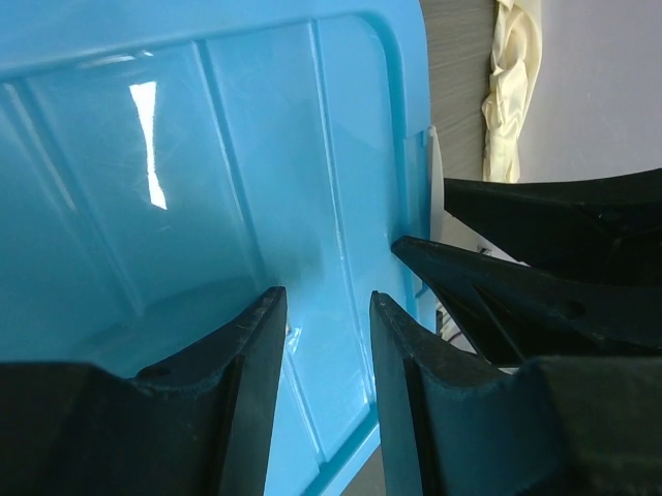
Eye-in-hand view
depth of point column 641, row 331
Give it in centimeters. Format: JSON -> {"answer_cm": 13.3}
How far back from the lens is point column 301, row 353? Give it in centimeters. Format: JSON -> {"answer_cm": 16.6}
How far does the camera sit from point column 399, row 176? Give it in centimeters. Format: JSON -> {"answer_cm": 18.3}
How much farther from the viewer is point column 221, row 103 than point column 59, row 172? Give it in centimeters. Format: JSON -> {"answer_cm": 2.4}
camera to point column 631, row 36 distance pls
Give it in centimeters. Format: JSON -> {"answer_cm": 54.4}
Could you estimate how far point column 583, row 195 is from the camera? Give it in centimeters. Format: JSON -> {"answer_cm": 17.6}
